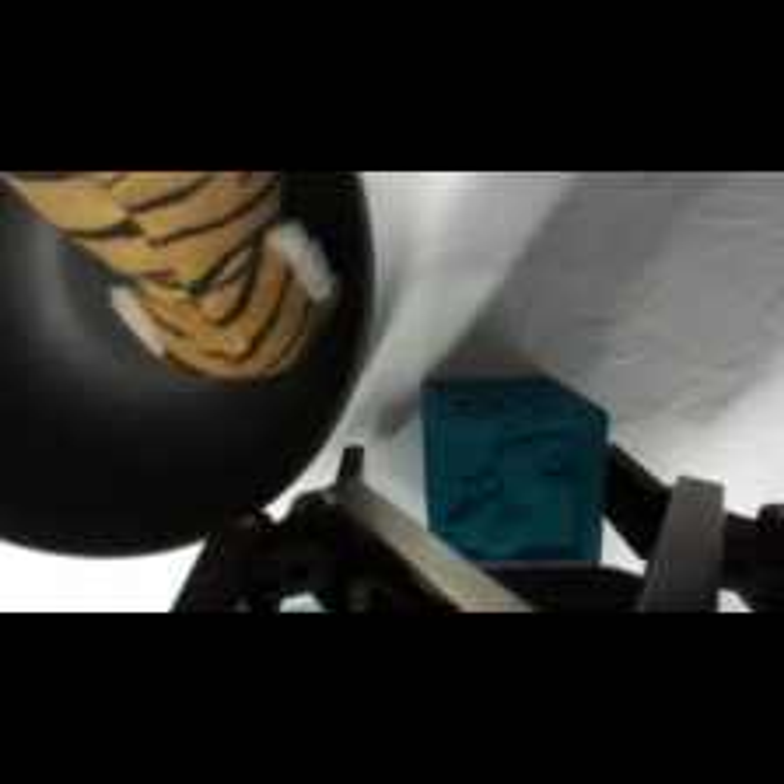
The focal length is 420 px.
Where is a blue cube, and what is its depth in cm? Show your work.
Location: (516, 470)
Edge pixels: (428, 470), (603, 470)
Apparent size = 603 - 428 = 175 px
Physical size ≈ 5.4 cm
Distance = focal length * physical size / apparent size = 420 * 5.4 / 175 = 13.0 cm
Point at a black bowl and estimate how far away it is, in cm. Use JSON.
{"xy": [103, 453], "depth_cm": 16.3}
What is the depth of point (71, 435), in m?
0.164
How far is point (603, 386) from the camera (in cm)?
17.7
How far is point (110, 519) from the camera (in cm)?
14.0
